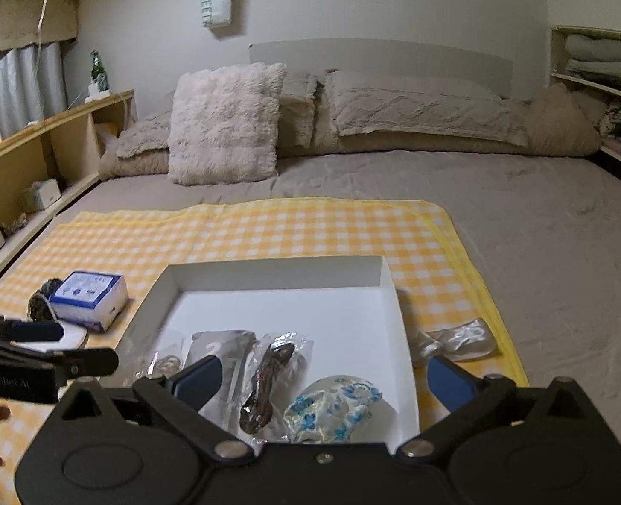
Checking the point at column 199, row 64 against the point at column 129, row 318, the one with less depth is the point at column 129, row 318.
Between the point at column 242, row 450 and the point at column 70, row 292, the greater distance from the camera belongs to the point at column 70, row 292.
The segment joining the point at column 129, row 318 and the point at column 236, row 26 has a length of 119.8 centimeters.
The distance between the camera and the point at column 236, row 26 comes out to 103.9 centimeters.
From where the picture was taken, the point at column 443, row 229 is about 55.5 centimeters away.
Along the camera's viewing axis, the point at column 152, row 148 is 94.3 centimeters out.
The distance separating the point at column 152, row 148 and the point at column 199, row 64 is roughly 48.8 centimeters.
